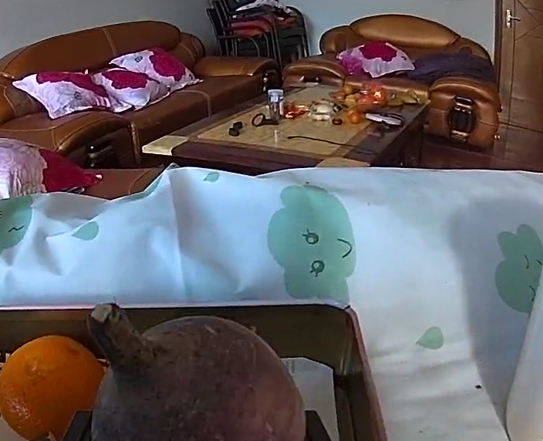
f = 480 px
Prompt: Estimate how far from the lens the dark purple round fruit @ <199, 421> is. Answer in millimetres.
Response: 81 mm

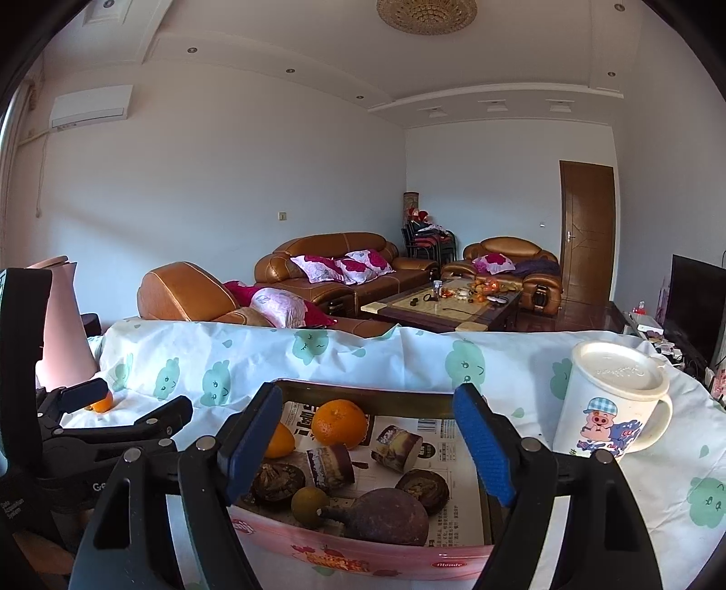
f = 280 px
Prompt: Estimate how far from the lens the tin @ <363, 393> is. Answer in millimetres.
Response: 247 mm

